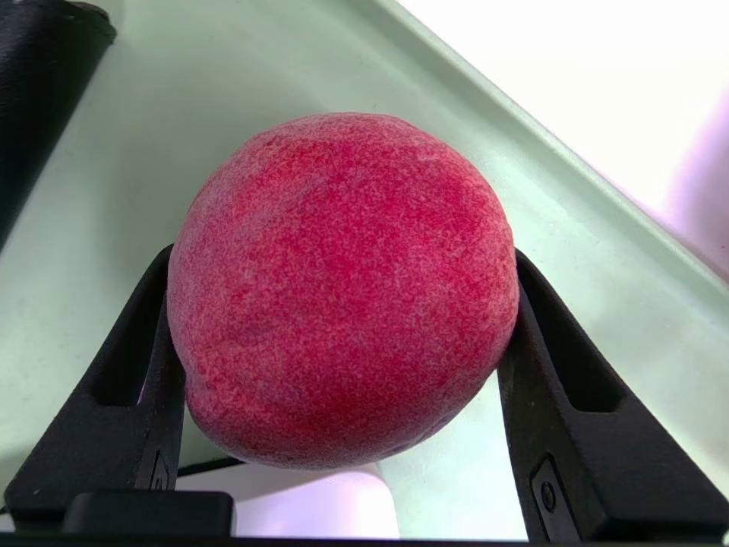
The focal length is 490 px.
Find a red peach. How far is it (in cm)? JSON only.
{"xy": [340, 288], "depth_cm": 7.9}
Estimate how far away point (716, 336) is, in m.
0.16
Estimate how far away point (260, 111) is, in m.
0.14
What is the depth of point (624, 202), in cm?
14.0
